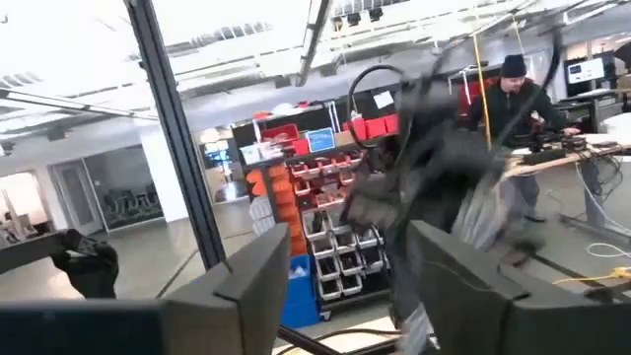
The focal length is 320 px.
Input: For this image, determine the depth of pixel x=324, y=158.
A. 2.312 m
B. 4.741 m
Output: A
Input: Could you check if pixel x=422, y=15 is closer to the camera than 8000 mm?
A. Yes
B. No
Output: A
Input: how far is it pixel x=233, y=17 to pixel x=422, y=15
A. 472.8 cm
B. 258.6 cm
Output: B
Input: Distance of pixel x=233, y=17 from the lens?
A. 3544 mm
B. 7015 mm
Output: A
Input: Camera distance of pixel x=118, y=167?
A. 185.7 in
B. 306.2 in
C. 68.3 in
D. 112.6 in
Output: A
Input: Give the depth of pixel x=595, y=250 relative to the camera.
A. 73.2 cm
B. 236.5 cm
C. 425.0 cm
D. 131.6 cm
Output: B
